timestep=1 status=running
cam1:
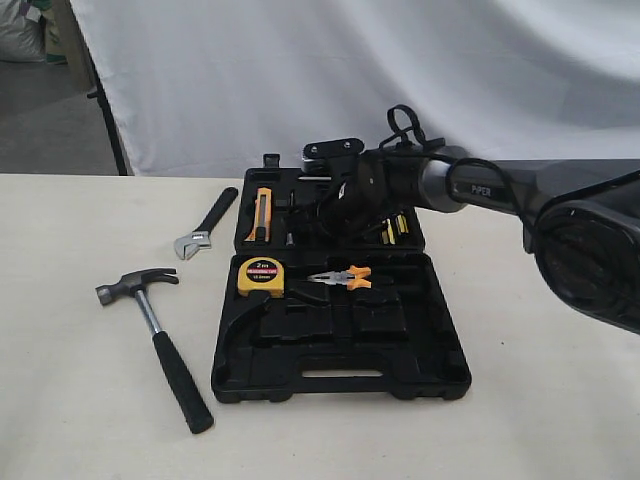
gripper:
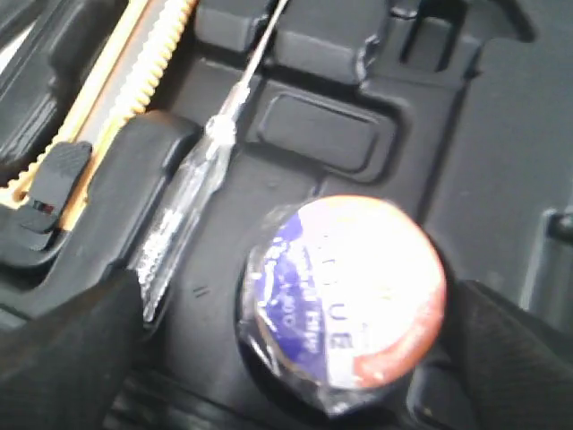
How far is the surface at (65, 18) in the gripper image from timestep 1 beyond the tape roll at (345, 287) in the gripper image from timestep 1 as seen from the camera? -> Around 62 mm deeper.
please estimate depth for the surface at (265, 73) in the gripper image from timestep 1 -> Approximately 162 mm.
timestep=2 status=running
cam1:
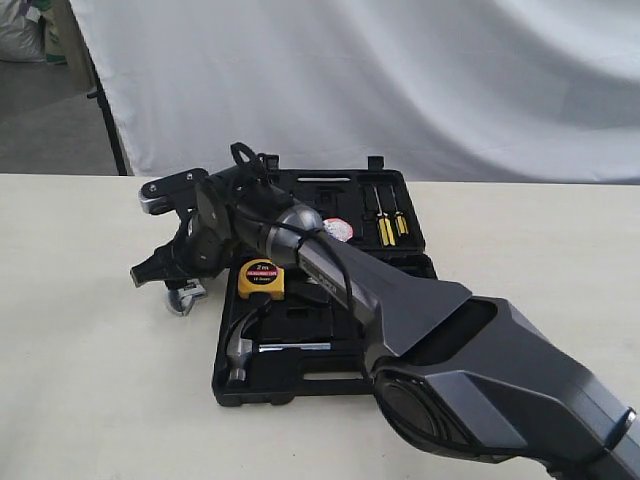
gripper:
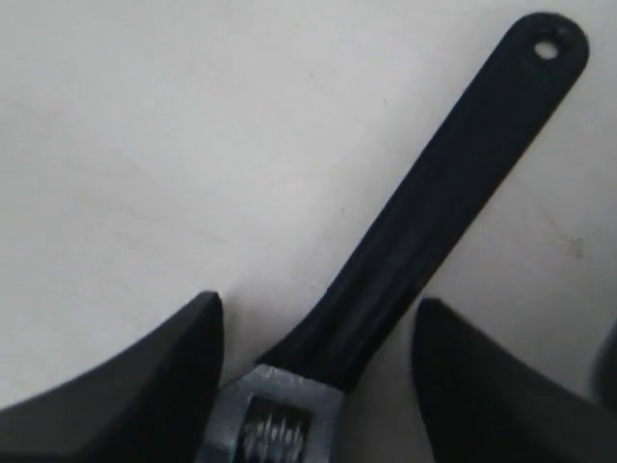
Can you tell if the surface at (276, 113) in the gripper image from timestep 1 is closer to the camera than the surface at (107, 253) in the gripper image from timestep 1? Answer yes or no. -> No.
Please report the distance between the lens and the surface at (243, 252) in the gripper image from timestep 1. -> The depth is 134 mm.
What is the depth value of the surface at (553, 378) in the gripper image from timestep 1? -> The depth is 72 mm.
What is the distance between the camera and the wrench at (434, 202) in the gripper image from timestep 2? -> Looks like 127 mm.
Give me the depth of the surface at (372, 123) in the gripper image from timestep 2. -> Roughly 144 mm from the viewpoint.
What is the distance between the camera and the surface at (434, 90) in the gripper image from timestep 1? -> 154 mm, roughly.
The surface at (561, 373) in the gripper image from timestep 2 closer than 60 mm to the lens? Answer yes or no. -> No.
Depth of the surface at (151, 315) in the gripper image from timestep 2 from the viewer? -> Estimated at 132 mm.
